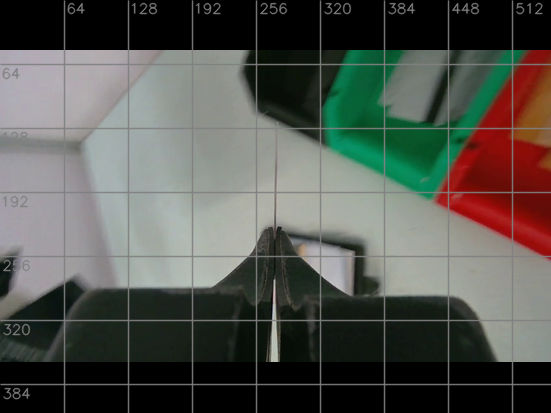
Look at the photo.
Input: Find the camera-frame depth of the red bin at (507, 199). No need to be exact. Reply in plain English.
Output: Depth: 10 inches.
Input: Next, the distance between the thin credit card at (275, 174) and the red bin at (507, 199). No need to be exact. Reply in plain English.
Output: approx 10 inches
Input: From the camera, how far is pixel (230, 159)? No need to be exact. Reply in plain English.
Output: Approximately 18 inches.
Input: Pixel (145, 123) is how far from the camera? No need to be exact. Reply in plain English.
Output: 23 inches, roughly.
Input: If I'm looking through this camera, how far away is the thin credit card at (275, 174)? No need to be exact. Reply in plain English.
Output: It's 16 inches away.
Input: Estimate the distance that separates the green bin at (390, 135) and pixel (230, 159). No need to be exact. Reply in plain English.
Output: It comes to 10 inches.
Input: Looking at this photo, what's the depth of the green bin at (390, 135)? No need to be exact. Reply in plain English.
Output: It's roughly 12 inches from the lens.
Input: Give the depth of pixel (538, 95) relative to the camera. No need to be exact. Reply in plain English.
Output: Approximately 9 inches.
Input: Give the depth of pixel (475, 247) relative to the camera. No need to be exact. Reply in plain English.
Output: The camera is 11 inches from pixel (475, 247).
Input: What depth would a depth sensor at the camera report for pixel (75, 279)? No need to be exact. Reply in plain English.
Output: Roughly 11 inches.
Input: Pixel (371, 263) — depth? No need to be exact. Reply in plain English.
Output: It's about 13 inches away.
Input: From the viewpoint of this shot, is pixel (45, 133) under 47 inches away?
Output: Yes
